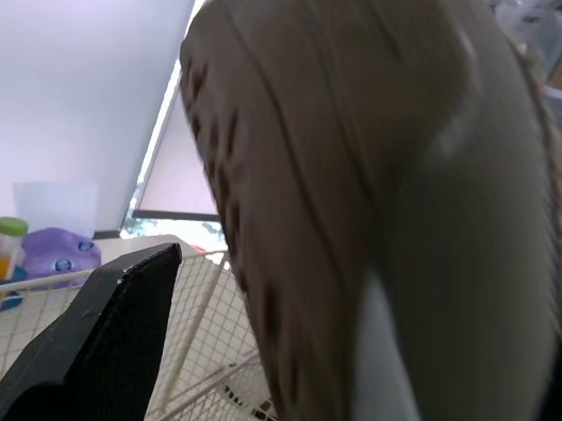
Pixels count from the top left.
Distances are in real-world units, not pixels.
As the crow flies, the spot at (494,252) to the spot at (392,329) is 1.9 centimeters.
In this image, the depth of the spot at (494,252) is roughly 6.2 centimeters.
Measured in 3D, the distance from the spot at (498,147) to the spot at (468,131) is 0.6 centimeters.
